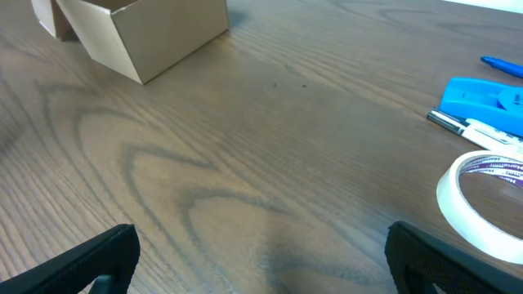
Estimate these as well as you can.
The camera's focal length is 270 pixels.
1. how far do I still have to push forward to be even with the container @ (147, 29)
290 millimetres or so.
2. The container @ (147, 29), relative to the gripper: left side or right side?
Left for the container @ (147, 29).
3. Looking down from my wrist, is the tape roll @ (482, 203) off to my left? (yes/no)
no
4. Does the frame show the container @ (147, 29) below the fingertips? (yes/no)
No.
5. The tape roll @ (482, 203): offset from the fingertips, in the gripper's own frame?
It's 192 millimetres right, 69 millimetres down and 115 millimetres forward in the gripper's frame.
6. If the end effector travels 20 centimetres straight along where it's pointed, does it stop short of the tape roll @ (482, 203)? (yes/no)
no
